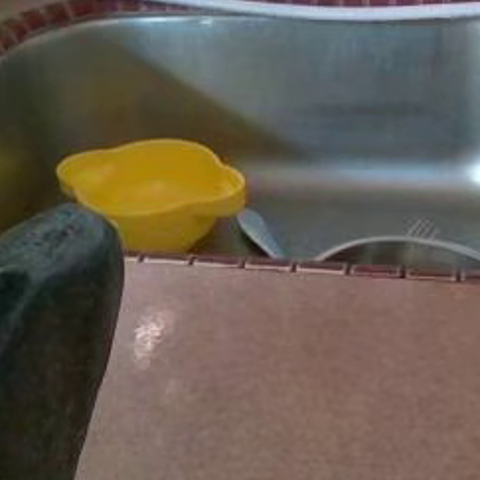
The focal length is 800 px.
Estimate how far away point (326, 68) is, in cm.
59.4
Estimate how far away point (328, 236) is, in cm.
58.0
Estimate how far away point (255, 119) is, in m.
0.628
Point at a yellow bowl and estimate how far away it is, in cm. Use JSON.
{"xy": [160, 190], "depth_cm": 57.7}
